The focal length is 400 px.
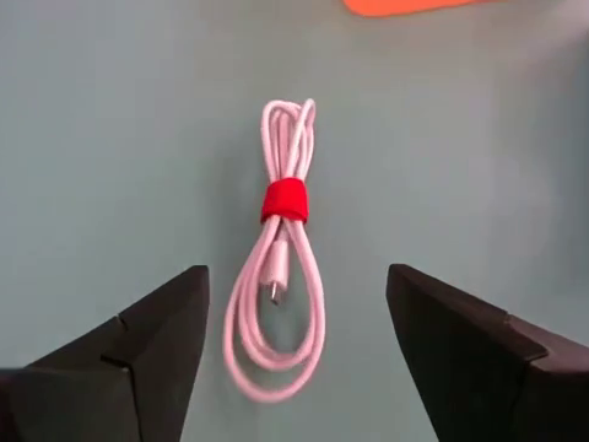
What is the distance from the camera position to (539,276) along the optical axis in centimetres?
17.6

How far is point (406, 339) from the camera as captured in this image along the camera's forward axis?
0.097m

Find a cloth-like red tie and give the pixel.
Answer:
[284,199]

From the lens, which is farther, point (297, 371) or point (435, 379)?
point (297, 371)

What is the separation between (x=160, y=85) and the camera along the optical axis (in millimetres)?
209

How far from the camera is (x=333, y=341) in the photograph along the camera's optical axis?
158 millimetres

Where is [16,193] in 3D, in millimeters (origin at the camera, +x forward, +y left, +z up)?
(177, 130, 13)

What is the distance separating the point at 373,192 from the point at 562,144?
0.337 feet

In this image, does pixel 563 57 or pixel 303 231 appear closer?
pixel 303 231

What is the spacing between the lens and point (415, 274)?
100 millimetres

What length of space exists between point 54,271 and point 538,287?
20.4 centimetres

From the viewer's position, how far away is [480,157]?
200 millimetres

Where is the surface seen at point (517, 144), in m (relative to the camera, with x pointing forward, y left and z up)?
(0.205, -0.111, 0.038)

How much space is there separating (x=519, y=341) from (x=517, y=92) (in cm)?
19.4

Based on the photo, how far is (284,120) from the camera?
0.601 ft

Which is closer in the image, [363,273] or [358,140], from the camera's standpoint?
[363,273]

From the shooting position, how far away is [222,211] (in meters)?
0.179

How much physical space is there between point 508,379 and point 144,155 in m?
0.174
